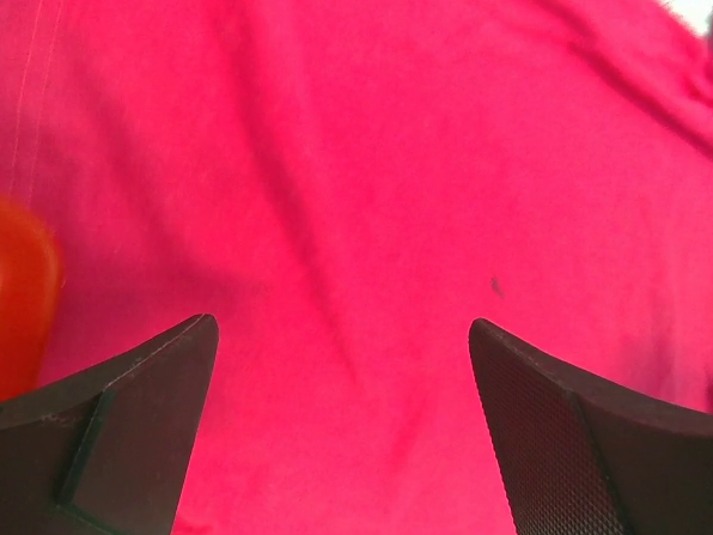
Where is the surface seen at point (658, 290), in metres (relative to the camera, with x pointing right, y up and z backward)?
(0.252, -0.019, -0.394)

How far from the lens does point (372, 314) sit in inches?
10.01

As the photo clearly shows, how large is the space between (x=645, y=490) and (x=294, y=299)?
0.182 m

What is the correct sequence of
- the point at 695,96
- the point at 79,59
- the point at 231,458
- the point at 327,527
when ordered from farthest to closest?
1. the point at 695,96
2. the point at 327,527
3. the point at 231,458
4. the point at 79,59

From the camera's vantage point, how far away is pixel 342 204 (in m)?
0.238

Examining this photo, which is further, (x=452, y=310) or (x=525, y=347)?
(x=452, y=310)

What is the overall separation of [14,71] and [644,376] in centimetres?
46.6

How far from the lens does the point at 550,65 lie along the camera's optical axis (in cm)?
30.1

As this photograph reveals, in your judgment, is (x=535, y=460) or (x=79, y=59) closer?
(x=535, y=460)

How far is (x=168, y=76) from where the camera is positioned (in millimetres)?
190

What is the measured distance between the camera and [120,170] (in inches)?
7.31

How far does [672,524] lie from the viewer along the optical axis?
6.2cm

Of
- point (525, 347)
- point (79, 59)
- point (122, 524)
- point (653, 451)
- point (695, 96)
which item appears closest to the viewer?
point (653, 451)

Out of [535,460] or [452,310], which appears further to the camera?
[452,310]

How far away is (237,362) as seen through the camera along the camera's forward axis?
0.220 m

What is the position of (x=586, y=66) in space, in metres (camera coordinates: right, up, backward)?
(0.155, 0.135, -0.317)

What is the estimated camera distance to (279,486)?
0.239 m

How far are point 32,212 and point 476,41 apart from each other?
0.239 metres

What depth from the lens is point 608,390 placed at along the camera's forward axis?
0.090m

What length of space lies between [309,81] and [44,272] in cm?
13.9

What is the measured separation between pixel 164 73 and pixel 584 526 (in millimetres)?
202

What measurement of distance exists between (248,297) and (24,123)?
110 millimetres

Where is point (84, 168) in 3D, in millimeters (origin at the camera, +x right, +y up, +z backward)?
(-107, 39, -179)
